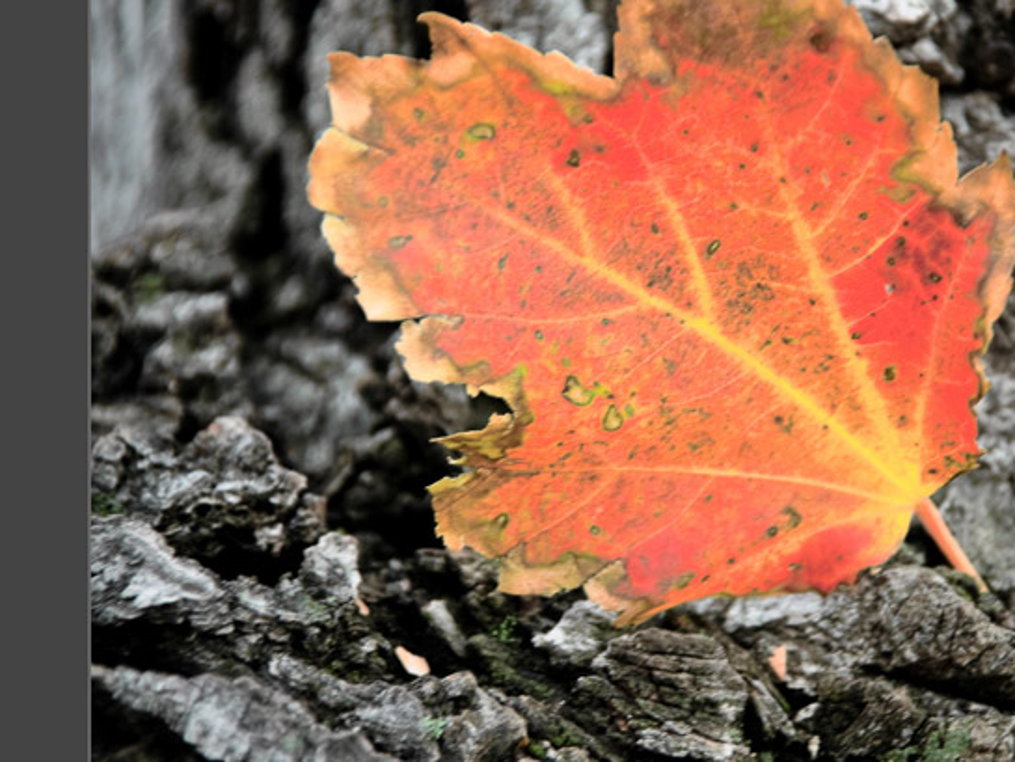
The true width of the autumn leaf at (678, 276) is 0.072 meters.
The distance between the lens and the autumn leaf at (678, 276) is 0.152 meters.
